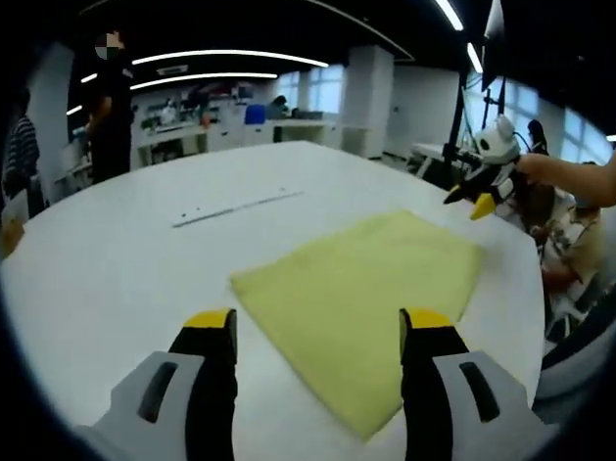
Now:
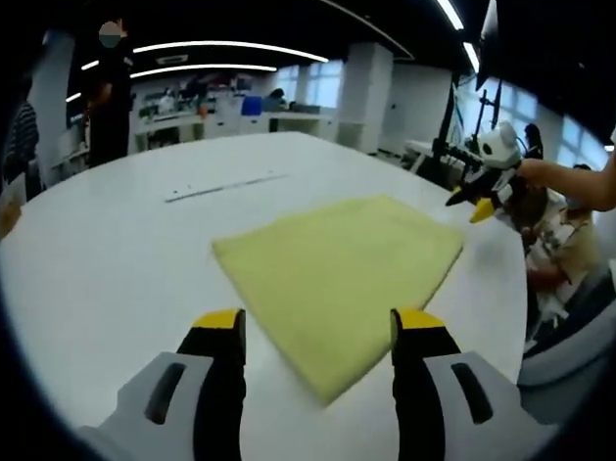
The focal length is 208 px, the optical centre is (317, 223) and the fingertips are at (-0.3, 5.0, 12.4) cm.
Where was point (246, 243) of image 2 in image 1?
[265, 276]
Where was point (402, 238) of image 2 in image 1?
[426, 259]
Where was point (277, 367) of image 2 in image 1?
[297, 392]
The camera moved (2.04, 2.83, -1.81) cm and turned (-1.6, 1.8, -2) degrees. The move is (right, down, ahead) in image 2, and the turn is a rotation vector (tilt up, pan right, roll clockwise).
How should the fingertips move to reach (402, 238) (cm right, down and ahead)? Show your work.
In image 1: (426, 259)
Lens distortion: too large to triangulate
Depth ≈ 30.8 cm
Right of the camera ≈ 13.5 cm
Down from the camera ≈ 2.4 cm
Offset = (right, down, depth) − fingertips = (13.5, 2.4, 30.8) − (-0.3, 5.0, 12.4) = (13.8, -2.6, 18.4) cm
Would closing now pinch that exact spot? no
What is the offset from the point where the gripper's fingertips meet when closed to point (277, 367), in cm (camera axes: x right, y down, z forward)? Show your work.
In image 1: (297, 392)
Lens distortion: too large to triangulate
Depth ≈ 13.2 cm
Right of the camera ≈ -3.1 cm
Down from the camera ≈ 11.3 cm
Offset = (right, down, depth) − fingertips = (-3.1, 11.3, 13.2) − (-0.3, 5.0, 12.4) = (-2.8, 6.3, 0.8) cm
Would closing now pinch that exact spot? no
